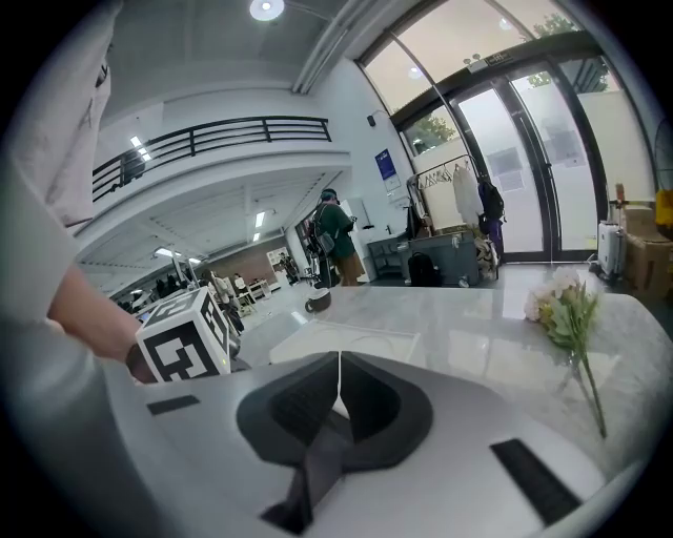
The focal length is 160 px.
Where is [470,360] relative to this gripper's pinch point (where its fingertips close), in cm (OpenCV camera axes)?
(22.3, 9.1, 9.0)

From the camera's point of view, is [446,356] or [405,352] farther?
[446,356]

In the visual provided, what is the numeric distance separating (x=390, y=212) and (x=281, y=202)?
3142 millimetres

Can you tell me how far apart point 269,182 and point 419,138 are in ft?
9.487

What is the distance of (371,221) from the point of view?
3.058 metres

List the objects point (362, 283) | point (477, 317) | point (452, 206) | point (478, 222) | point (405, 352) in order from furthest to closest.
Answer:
point (362, 283) > point (452, 206) > point (478, 222) > point (477, 317) > point (405, 352)

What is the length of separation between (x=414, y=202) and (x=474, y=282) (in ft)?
4.670

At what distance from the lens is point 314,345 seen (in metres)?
0.279

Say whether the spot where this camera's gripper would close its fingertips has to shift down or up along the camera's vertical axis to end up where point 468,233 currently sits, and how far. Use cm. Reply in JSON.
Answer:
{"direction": "up", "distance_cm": 50.2}

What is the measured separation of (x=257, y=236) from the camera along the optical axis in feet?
16.804

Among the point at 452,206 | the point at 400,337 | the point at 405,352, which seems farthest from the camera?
the point at 452,206

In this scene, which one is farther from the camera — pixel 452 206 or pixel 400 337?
pixel 452 206

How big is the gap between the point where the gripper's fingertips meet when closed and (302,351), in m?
0.196

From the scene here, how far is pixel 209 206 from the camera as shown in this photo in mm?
2563

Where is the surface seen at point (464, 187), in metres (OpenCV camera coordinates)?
(1.549, -1.069, 1.524)

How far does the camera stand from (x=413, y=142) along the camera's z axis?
2001 millimetres

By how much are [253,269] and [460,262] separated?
18.388ft

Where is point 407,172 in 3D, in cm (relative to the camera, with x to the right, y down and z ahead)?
(106.2, -157.3, 212.0)

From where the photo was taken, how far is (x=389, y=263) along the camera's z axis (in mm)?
3071

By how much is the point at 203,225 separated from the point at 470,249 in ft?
17.055

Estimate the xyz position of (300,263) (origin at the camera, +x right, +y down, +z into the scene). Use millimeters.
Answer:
(-1402, -369, 5586)

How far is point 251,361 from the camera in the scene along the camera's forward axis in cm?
40.5

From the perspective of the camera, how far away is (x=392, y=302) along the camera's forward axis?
0.488 m

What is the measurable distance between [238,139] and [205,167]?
2.794 ft

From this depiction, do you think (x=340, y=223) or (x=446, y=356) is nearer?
(x=446, y=356)

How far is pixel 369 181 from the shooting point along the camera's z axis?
268.1cm

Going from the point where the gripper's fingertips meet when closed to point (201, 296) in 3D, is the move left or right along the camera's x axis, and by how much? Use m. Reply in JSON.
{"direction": "left", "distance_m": 0.121}
